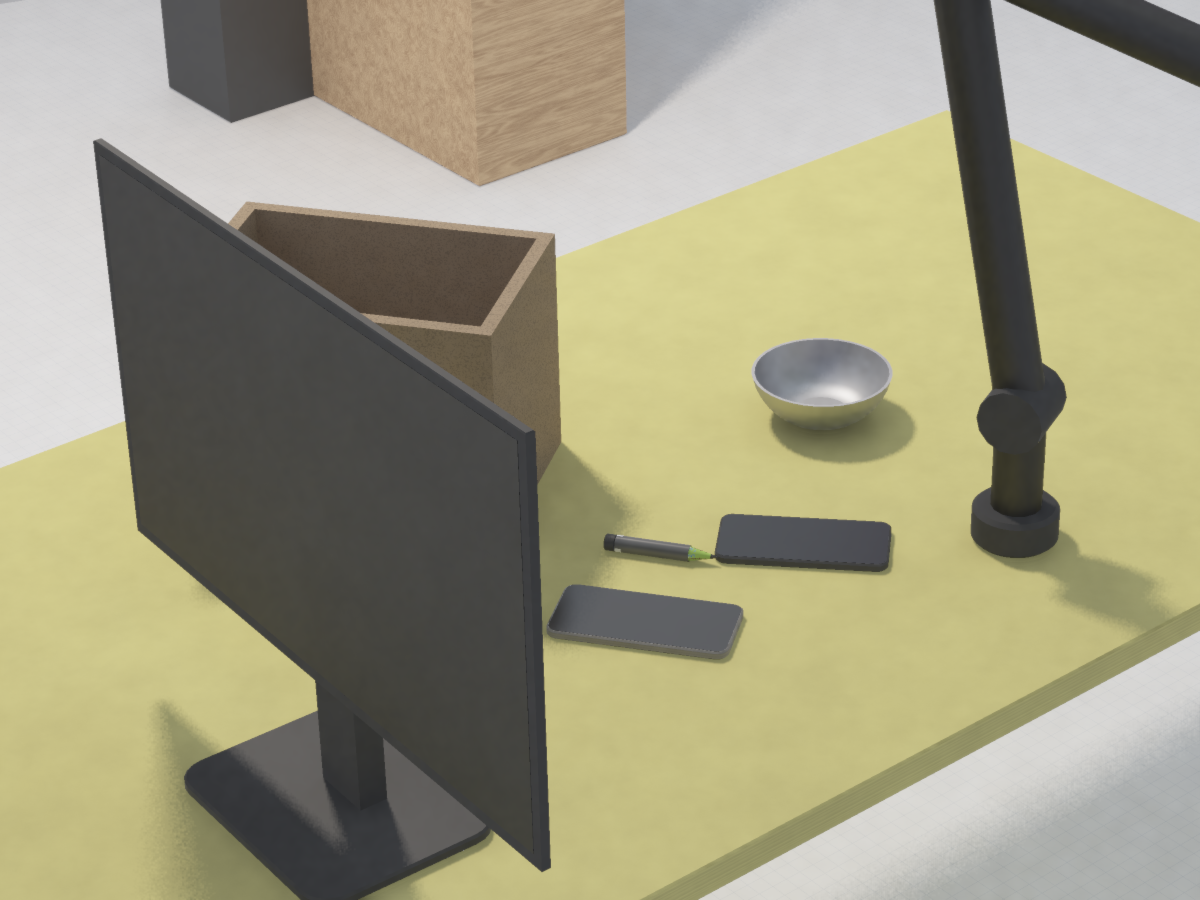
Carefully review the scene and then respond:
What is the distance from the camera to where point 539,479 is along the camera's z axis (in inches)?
111.35

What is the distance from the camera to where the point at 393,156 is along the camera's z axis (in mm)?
5224

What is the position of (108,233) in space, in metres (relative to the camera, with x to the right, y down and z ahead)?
(-0.386, -0.170, 2.398)

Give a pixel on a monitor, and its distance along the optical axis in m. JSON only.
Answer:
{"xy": [334, 549], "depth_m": 2.250}

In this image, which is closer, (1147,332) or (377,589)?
(377,589)

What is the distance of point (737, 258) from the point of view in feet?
10.535

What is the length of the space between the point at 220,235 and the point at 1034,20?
3668 mm

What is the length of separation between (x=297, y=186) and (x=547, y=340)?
2401 mm

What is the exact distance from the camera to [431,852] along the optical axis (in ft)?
7.678

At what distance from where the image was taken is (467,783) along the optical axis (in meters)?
2.195

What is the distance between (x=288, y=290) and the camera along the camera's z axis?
7.130 feet

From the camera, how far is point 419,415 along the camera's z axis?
2.073 meters

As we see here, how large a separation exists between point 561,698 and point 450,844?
8.74 inches

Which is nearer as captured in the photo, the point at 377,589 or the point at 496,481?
the point at 496,481

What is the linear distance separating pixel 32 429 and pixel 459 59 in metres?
1.034

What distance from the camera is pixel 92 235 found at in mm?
4986

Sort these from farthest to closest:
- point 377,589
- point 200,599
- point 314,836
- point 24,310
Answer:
point 24,310 > point 200,599 > point 314,836 > point 377,589

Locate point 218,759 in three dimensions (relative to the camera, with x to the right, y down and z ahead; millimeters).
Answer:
(-306, 248, 2449)
